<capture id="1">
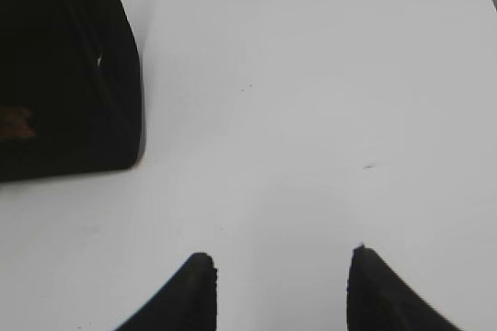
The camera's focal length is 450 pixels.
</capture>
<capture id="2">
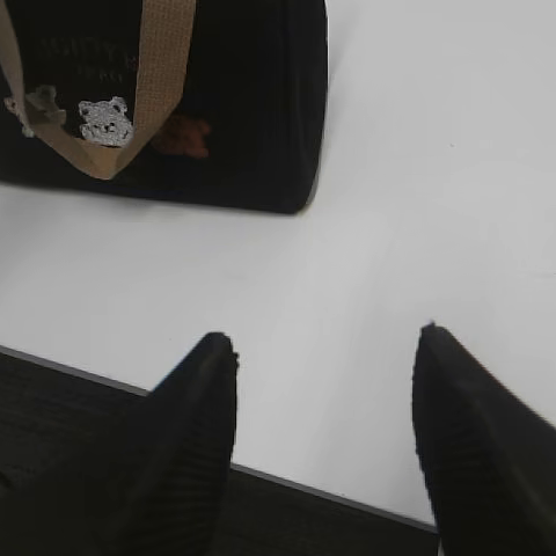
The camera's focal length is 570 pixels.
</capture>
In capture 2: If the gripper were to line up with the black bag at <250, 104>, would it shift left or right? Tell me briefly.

The black bag at <250, 104>? left.

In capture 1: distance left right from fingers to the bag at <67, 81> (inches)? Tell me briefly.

Roughly 6 inches left for the bag at <67, 81>.

